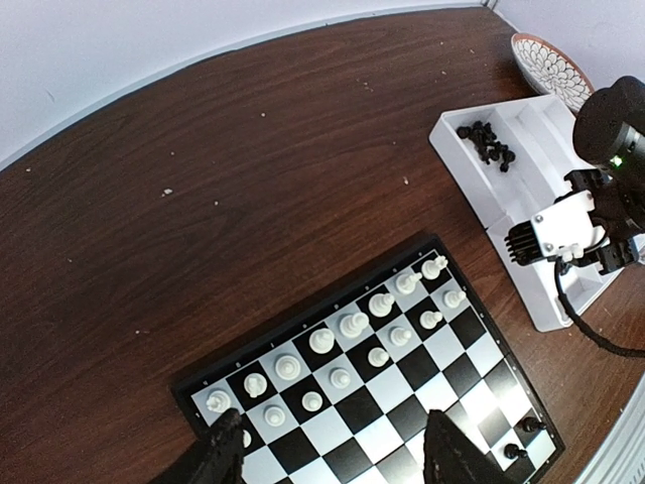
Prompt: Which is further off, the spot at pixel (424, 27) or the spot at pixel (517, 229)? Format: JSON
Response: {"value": "spot at pixel (424, 27)"}

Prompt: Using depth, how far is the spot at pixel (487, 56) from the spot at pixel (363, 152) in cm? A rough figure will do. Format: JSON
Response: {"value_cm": 35}

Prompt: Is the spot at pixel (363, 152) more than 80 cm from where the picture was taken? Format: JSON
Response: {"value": false}

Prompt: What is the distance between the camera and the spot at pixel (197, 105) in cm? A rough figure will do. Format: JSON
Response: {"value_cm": 36}

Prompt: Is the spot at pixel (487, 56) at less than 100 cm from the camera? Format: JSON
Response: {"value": true}

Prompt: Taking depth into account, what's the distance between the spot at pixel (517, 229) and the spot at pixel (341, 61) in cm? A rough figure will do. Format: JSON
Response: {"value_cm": 32}

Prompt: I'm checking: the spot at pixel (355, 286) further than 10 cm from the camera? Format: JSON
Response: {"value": true}

